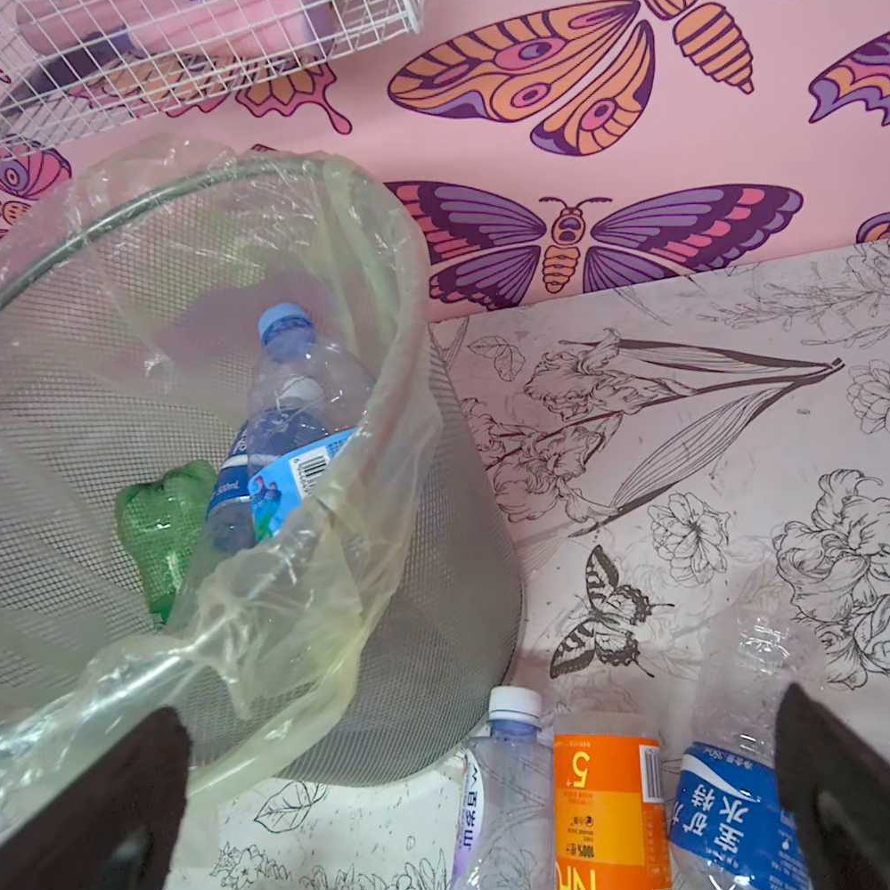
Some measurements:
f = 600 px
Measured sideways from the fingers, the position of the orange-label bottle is 64 millimeters to the right.
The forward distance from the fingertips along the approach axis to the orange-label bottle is 118 millimeters.
